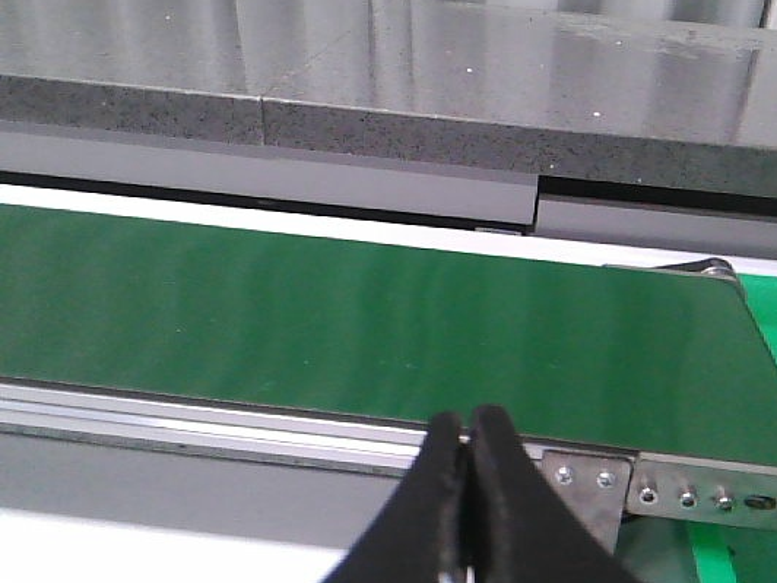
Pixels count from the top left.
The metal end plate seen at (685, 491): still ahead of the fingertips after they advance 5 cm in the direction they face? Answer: Yes
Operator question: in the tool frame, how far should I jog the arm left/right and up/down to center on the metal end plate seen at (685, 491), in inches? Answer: The sideways and vertical offset from the gripper's axis to the metal end plate seen at (685, 491) is 3.1 in right and 4.0 in down.
